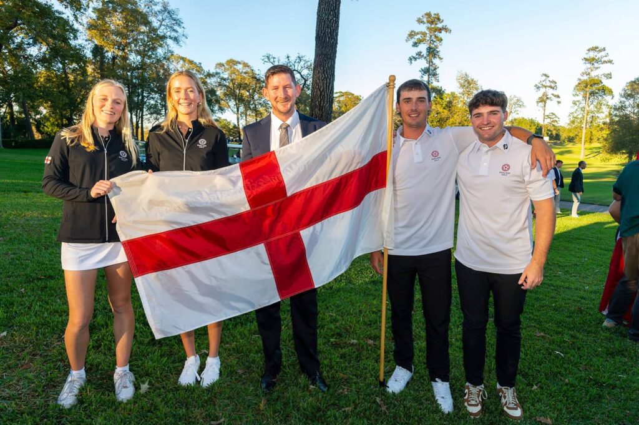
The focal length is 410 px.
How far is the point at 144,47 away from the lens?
34406mm

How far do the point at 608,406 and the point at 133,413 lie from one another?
3785 millimetres

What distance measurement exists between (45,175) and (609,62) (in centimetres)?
7543

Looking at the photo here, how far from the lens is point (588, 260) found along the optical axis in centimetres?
921

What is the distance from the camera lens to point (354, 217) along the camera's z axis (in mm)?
3418

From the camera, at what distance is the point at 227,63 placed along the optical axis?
150 feet

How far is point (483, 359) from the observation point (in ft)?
10.8

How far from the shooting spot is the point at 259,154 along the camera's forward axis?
3398 mm

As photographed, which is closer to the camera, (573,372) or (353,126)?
(353,126)

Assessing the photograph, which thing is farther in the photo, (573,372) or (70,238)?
(573,372)

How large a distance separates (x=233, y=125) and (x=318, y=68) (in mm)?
51698

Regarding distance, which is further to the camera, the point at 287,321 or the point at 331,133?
the point at 287,321

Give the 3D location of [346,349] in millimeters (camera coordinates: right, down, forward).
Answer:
(275, 1387, 4199)

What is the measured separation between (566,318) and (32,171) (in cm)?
2141

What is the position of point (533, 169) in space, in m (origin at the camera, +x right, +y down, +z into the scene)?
(1.46, -0.29, 2.82)

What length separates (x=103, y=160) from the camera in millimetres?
3039

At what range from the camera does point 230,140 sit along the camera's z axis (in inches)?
2040

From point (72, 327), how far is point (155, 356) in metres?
0.94

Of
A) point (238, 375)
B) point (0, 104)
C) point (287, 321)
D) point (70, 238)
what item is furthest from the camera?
point (0, 104)

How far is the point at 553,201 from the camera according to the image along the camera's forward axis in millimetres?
2854

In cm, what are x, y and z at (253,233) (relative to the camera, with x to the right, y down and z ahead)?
(-52, 17, 323)

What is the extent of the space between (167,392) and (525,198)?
3123mm

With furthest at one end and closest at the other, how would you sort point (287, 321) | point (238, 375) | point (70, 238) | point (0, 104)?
point (0, 104)
point (287, 321)
point (238, 375)
point (70, 238)
